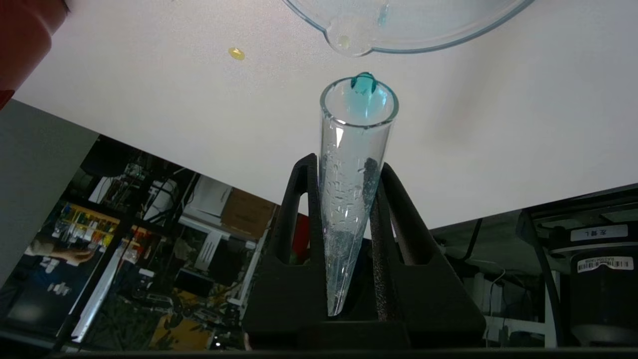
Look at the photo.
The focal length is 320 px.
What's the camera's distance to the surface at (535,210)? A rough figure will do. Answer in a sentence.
The depth of the surface at (535,210) is 28 centimeters.
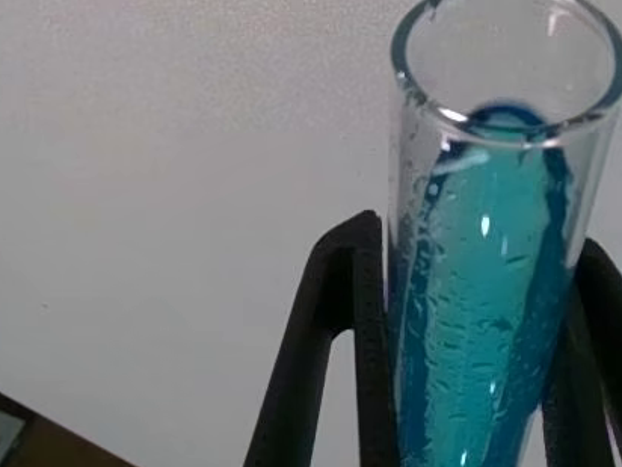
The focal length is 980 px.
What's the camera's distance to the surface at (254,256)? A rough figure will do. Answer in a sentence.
The depth of the surface at (254,256) is 28 centimeters.
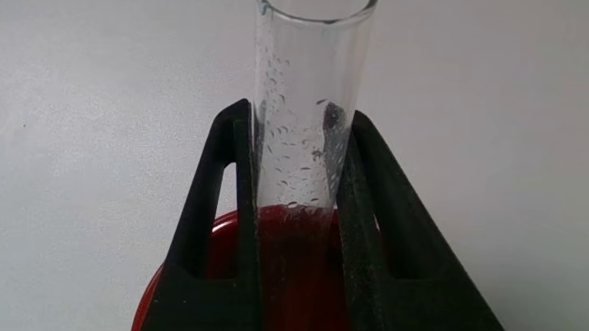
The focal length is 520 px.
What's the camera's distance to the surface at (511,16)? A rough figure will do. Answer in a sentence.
The depth of the surface at (511,16) is 25 centimeters.
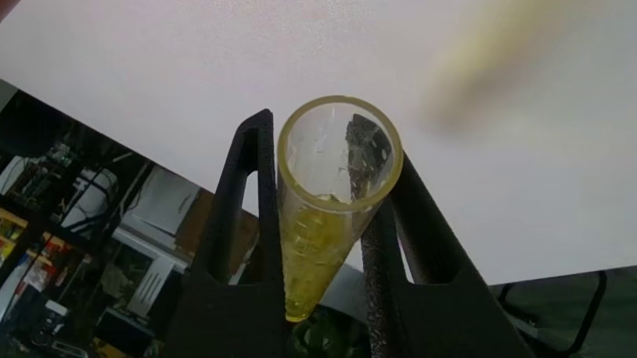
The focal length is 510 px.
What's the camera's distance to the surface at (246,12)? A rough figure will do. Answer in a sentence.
The depth of the surface at (246,12) is 22 centimeters.
